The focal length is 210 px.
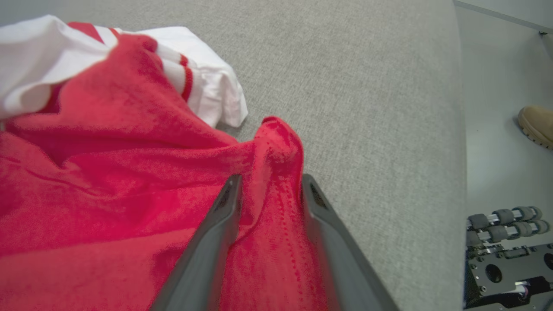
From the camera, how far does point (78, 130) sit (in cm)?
8.8

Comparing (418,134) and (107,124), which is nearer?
(107,124)

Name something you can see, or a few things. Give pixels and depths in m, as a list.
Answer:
- garment (108, 172): 0.099 m

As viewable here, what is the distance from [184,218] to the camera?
99mm

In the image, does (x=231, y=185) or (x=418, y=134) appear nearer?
(x=231, y=185)

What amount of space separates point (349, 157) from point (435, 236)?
65mm

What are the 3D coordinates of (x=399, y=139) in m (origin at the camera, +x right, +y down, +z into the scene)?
(0.083, -0.017, 0.142)

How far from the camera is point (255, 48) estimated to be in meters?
0.163

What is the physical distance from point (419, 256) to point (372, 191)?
41 mm

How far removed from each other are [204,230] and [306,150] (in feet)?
0.247

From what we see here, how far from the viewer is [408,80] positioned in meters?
0.171

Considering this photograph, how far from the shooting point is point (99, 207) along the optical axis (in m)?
0.096

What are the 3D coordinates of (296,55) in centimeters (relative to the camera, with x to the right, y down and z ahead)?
(1.5, -8.4, 16.4)

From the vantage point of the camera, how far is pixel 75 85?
0.086m

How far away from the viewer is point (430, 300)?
0.101 metres

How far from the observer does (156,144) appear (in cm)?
10.1

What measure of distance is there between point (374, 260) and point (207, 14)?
0.731 ft

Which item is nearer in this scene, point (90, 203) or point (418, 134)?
point (90, 203)
